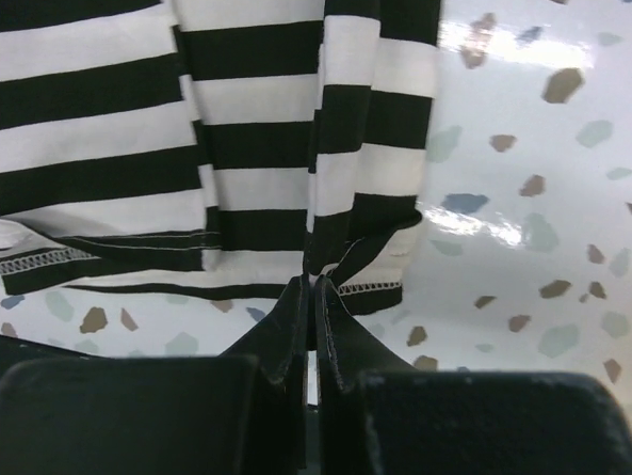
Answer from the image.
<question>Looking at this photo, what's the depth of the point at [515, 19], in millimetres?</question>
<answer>164 millimetres.</answer>
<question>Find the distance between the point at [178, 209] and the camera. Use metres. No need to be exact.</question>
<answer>0.19 metres.</answer>
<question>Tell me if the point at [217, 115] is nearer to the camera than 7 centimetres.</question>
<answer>No.</answer>
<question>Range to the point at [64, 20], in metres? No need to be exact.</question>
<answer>0.17 metres.</answer>
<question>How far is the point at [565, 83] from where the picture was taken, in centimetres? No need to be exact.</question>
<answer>17 centimetres.</answer>
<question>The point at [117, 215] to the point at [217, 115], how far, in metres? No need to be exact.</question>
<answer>0.07 metres.</answer>
